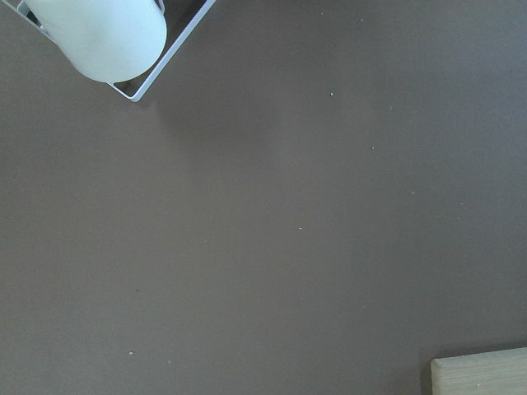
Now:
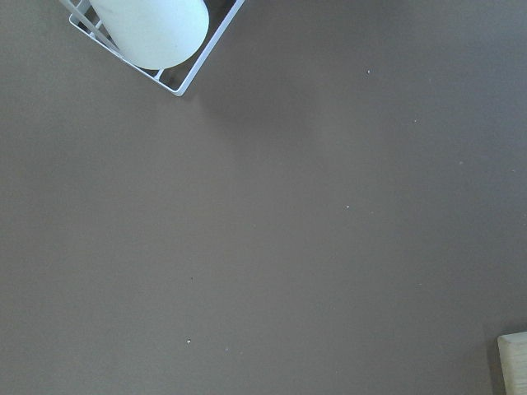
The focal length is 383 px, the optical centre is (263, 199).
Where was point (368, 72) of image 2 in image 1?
[331, 94]
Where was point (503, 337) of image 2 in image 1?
[436, 361]
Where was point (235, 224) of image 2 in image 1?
[186, 238]
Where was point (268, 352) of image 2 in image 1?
[210, 367]
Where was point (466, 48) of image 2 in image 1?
[428, 79]
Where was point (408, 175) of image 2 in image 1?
[361, 201]
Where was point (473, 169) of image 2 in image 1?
[424, 200]
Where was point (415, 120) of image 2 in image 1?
[372, 147]
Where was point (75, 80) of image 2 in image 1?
[22, 74]
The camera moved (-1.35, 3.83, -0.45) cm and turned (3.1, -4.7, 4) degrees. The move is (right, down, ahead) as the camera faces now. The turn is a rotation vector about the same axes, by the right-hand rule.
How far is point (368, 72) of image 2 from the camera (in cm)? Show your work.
Same point in image 1: (331, 94)
Lens distortion: small
Without the rotation = (331, 94) rotated by (-3.1, 4.7, -4) degrees = (356, 109)
Shift in y = 109 - 72 = 37 px
Pixels from centre = 109 - 199 = -90 px
Depth = (focal length * move down - pixels from centre * move ahead) / shift = (383 * 3.83 - (-90) * (-0.45)) / 37 = (1466.89 - 40.5) / 37 = 1426.39 / 37 = 38.6 cm
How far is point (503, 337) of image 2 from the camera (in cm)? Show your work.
Same point in image 1: (436, 361)
Lens distortion: small
Without the rotation = (436, 361) rotated by (-3.1, 4.7, -4) degrees = (493, 379)
Shift in y = 379 - 337 = 42 px
Pixels from centre = 379 - 199 = 180 px
Depth = (focal length * move down - pixels from centre * move ahead) / shift = (383 * 3.83 - 180 * (-0.45)) / 42 = (1466.89 - (-81)) / 42 = 1547.89 / 42 = 36.9 cm
